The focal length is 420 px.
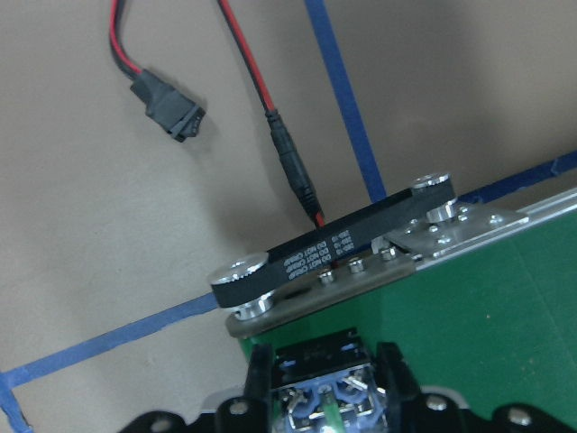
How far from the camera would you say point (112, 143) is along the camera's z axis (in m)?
0.222

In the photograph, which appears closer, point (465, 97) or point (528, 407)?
point (528, 407)

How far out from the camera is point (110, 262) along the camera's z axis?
23.1 cm

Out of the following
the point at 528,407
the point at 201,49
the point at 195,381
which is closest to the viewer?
the point at 528,407

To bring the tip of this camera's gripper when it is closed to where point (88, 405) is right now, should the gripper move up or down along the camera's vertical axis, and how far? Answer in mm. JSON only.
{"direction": "down", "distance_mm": 51}

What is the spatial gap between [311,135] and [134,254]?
0.118 meters

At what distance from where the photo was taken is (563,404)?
0.189 metres

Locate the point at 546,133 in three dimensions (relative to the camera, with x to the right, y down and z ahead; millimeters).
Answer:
(151, -50, 246)

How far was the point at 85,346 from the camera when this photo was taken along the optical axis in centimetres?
23.6

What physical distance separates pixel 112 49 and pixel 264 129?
8.8 cm

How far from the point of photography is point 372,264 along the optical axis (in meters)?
0.179

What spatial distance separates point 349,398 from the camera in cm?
14.1

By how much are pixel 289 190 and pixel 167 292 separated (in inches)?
3.55

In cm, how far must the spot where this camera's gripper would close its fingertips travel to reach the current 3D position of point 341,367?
1.9

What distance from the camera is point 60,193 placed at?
8.79 inches

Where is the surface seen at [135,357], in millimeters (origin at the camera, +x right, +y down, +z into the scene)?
(-89, 80, 240)

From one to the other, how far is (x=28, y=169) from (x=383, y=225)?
18.5 centimetres

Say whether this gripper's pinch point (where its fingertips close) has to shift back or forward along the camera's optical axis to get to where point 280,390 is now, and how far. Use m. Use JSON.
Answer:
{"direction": "back", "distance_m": 0.019}

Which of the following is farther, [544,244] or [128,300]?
[128,300]

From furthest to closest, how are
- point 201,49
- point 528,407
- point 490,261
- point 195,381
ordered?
point 195,381, point 201,49, point 490,261, point 528,407

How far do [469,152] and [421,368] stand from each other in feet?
0.423

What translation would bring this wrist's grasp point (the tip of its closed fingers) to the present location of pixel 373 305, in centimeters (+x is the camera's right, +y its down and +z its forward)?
(2.2, -2.1, 1.4)

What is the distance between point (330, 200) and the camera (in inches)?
9.35

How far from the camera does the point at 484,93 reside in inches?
9.40

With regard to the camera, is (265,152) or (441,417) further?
(265,152)

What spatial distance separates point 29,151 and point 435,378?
0.229 meters

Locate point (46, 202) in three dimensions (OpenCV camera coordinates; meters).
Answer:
(-0.131, -0.008, 0.223)
